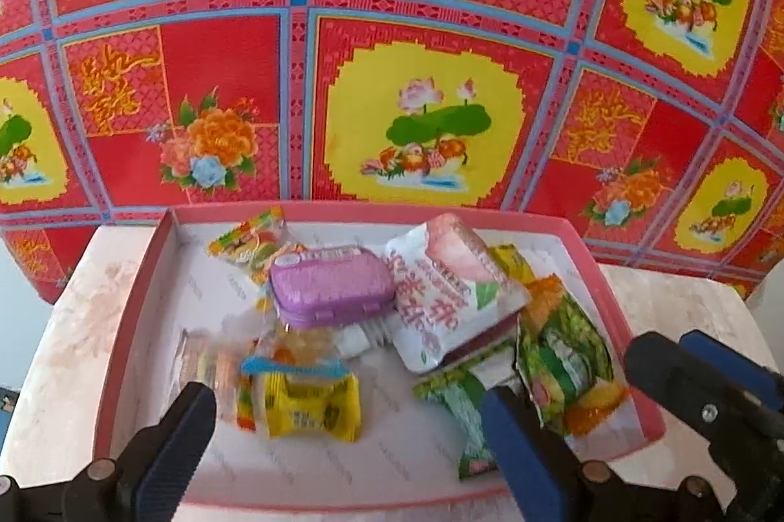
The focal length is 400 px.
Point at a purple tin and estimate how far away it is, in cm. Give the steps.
Pixel: (339, 285)
Edges: (272, 292), (393, 281)
Size in pixels = sqrt((393 - 272)^2 + (292 - 281)^2) = 121 px
Actual size: about 5.7 cm
Depth = focal length * actual size / size in pixels = 400 * 5.7 / 121 = 18.8 cm
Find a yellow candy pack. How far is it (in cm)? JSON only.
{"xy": [296, 407], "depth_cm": 16.5}
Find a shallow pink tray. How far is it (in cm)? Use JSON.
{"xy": [231, 477], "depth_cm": 15.9}
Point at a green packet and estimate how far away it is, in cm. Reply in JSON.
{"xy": [457, 387], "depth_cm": 17.1}
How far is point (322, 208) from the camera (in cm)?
24.3
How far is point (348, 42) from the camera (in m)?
0.17
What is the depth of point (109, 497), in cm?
6.0
